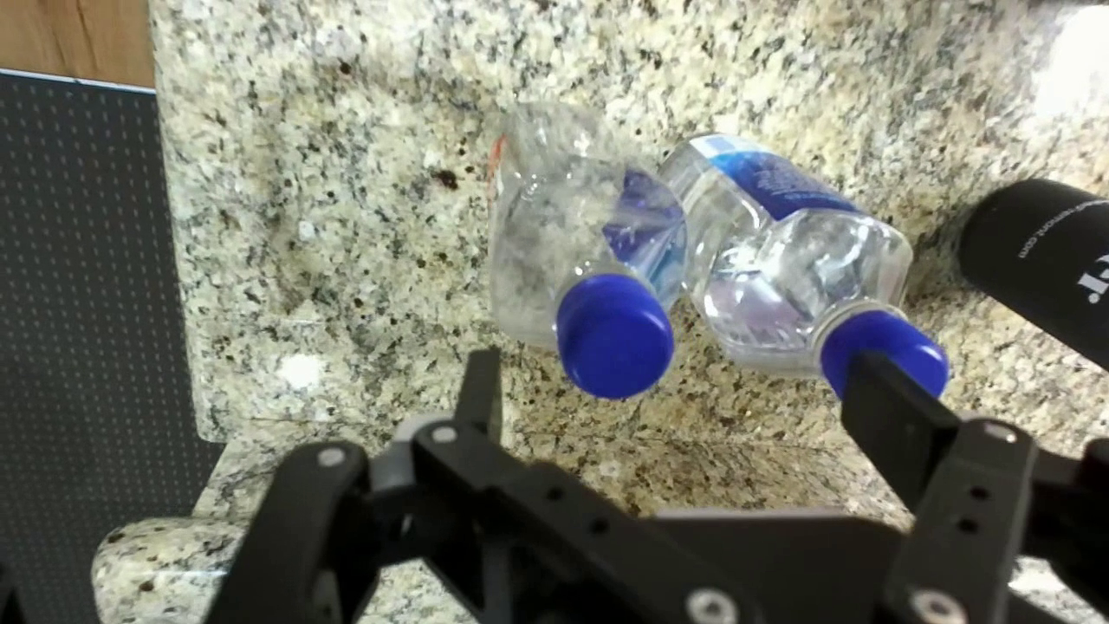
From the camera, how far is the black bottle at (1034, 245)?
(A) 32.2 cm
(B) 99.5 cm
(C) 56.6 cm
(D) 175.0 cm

(A)

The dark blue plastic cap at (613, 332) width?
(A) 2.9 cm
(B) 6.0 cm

(A)

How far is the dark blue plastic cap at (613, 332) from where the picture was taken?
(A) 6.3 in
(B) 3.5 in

(A)

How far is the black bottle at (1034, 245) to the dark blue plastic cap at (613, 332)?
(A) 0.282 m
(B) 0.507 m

(A)

